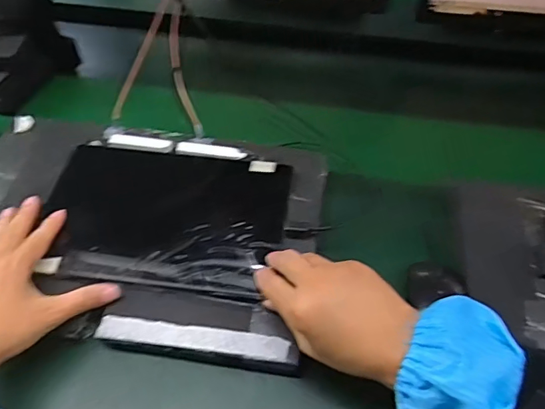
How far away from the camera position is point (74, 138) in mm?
574

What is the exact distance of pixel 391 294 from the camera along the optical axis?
0.384 metres

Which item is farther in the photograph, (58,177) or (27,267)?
(58,177)

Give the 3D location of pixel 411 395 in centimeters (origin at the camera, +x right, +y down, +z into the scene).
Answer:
(10.1, 13.9, 34.6)

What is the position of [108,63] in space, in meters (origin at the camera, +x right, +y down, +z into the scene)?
(-0.282, -0.242, 0.838)

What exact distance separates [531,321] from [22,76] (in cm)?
66.6

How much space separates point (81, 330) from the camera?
0.446 m

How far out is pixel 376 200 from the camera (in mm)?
551

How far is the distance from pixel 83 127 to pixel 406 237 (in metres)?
0.402

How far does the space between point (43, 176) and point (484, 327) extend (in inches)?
18.15

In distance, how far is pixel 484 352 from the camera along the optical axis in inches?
13.44

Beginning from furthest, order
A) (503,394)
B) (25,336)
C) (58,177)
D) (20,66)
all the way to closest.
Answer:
(20,66) > (58,177) > (25,336) > (503,394)

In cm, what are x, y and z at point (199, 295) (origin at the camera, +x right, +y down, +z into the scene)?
(-6.9, 8.7, 45.9)

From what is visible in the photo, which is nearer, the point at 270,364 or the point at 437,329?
the point at 437,329

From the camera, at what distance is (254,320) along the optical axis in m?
0.448

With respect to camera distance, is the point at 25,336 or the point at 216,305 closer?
the point at 25,336

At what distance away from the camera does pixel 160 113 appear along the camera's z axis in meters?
0.721

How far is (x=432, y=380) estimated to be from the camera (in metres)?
0.336

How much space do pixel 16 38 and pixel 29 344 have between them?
0.420m

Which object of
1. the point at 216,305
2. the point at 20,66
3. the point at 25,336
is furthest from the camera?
the point at 20,66

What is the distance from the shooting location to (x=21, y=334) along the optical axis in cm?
40.2

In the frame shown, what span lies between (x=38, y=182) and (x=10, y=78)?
195 mm

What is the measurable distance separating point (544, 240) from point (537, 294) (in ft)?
0.210
